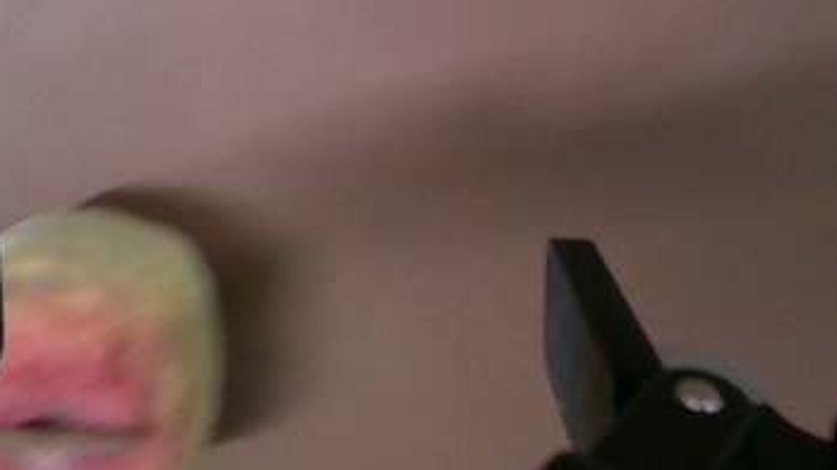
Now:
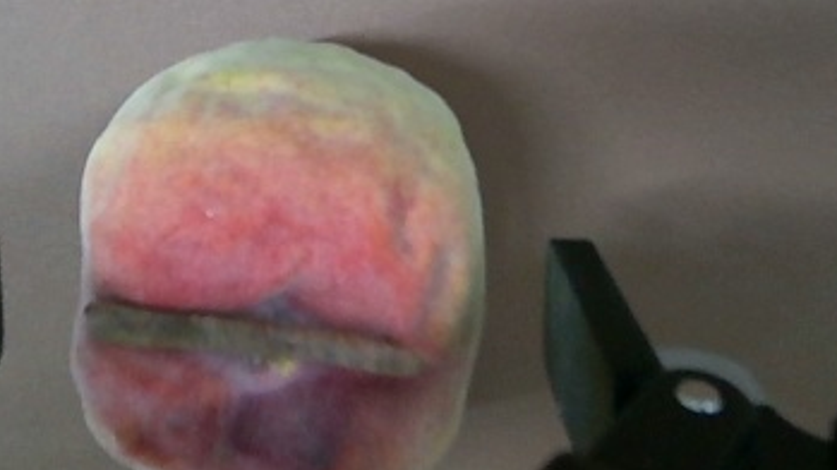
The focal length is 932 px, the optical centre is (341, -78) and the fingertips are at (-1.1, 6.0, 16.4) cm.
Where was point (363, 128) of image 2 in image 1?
[101, 293]
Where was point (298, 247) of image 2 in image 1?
[57, 380]
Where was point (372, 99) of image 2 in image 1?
[111, 268]
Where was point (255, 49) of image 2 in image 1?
[37, 229]
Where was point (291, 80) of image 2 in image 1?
[56, 260]
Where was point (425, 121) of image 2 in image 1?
[155, 274]
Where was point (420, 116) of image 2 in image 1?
[151, 271]
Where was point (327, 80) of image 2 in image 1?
[80, 256]
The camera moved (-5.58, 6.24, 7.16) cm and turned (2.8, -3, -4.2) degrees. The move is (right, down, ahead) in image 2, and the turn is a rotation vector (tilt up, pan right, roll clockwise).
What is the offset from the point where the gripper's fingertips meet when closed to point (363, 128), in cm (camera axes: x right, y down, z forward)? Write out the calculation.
In image 1: (101, 293)
Lens distortion: small
With the camera's turn undone = (101, 293) rotated by (-2.8, 3, 4.2) degrees = (120, 324)
Shift in x = 120 − 363 = -243 px
Pixels from centre = 120 − 341 = -221 px
Depth = (focal length × move right − pixels from centre × move ahead) ÷ shift = (932 × (-5.58) − (-221) × 7.16) ÷ (-243) = (-5200.56 − (-1582.36)) ÷ (-243) = -3618.2 ÷ (-243) = 14.9 cm
Right of the camera = (x − centre x) × depth ÷ focal length = (363 − 341) × 14.9 ÷ 932 = 0.4 cm
Down from the camera = (y − centre y) × depth ÷ focal length = (128 − (-78)) × 14.9 ÷ 932 = 3.3 cm
Offset = (right, down, depth) − fingertips = (0.4, 3.3, 14.9) − (-1.1, 6.0, 16.4) = (1.5, -2.7, -1.5) cm
Would the fingertips close on that exact spot? no
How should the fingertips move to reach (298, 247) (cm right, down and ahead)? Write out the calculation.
In image 1: (57, 380)
Lens distortion: small
With the camera's turn undone = (57, 380) rotated by (-2.8, 3, 4.2) degrees = (69, 410)
Shift in x = 69 − 298 = -229 px
Pixels from centre = 69 − 341 = -272 px
Depth = (focal length × move right − pixels from centre × move ahead) ÷ shift = (932 × (-5.58) − (-272) × 7.16) ÷ (-229) = (-5200.56 − (-1947.52)) ÷ (-229) = -3253.04 ÷ (-229) = 14.2 cm
Right of the camera = (x − centre x) × depth ÷ focal length = (298 − 341) × 14.2 ÷ 932 = -0.7 cm
Down from the camera = (y − centre y) × depth ÷ focal length = (247 − (-78)) × 14.2 ÷ 932 = 5.0 cm
Offset = (right, down, depth) − fingertips = (-0.7, 5.0, 14.2) − (-1.1, 6.0, 16.4) = (0.4, -1.0, -2.2) cm
Would the fingertips close on that exact spot? maybe
